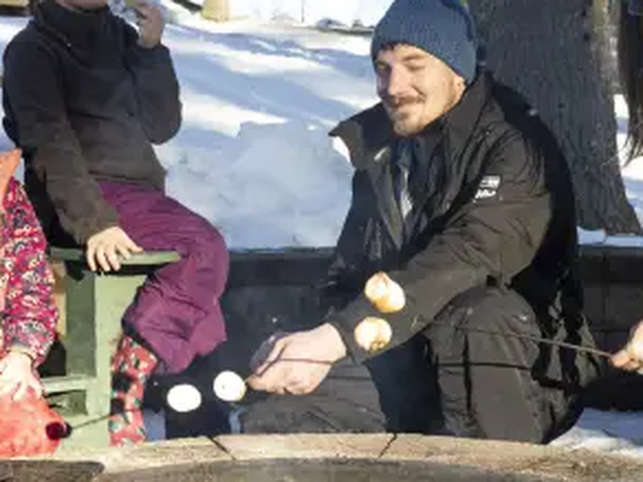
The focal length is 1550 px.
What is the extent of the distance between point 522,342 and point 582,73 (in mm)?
3400

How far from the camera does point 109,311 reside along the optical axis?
4.17 meters

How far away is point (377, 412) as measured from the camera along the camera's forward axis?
3915mm

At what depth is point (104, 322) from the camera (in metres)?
4.16

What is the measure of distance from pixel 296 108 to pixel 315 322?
7896mm

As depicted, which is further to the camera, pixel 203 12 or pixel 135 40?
pixel 203 12

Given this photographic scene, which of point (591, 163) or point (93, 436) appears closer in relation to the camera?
point (93, 436)

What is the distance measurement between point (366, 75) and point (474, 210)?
446 inches

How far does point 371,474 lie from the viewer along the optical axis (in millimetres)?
2835

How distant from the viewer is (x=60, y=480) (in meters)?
2.59

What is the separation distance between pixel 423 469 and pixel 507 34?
13.8ft

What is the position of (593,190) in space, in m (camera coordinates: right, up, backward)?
(1.20, 0.22, -6.84)

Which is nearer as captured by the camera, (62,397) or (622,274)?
(62,397)

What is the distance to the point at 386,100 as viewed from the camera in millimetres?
3753

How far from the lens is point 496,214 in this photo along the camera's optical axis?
11.6 feet

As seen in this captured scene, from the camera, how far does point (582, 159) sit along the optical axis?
22.5 feet

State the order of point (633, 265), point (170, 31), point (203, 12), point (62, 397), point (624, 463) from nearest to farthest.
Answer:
point (624, 463)
point (62, 397)
point (633, 265)
point (170, 31)
point (203, 12)

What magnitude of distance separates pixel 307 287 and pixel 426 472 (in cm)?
274

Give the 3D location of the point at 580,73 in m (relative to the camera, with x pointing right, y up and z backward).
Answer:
(1.14, 0.73, -6.78)

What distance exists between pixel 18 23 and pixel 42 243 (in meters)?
10.2

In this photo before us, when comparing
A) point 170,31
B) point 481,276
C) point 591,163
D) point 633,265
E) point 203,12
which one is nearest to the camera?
point 481,276

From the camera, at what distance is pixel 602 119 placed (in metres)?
6.93

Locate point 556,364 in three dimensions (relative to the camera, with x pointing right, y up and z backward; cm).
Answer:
(57, -30, -374)
